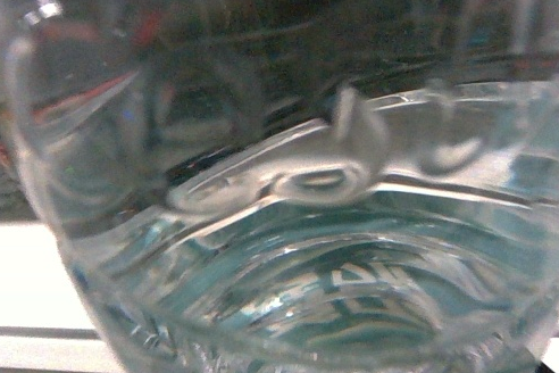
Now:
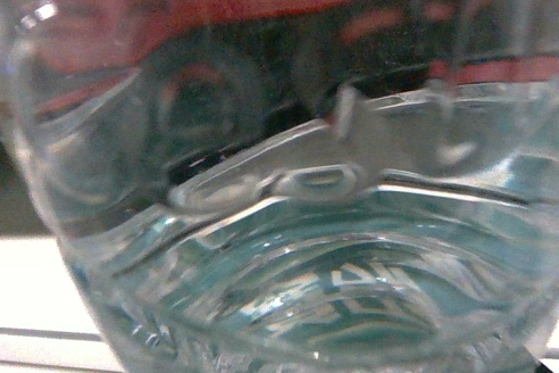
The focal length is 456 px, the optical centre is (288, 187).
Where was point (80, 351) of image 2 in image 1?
[1, 348]
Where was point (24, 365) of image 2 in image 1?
out of view
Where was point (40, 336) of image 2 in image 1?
out of view
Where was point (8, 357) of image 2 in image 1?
out of view
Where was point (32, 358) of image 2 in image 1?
out of view
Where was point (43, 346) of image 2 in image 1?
out of view
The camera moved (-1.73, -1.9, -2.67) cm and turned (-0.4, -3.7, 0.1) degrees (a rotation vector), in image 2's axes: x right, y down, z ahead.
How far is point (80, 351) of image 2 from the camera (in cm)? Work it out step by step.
In image 1: (1, 348)
Lens distortion: small
With the camera's turn undone = (1, 348) rotated by (0.4, 3.7, -0.1) degrees = (41, 339)
Parallax in x = 41 - 80 = -39 px
Pixels from centre = 41 - 288 = -247 px
Depth = (focal length * move right - pixels from centre * move ahead) / parallax = (456 * (-1.73) - (-247) * (-2.67)) / (-39) = (-788.88 - 659.49) / (-39) = -1448.37 / (-39) = 37.1 cm
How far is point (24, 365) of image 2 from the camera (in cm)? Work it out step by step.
In image 1: out of view, so can't triangulate
Depth: about 40.8 cm
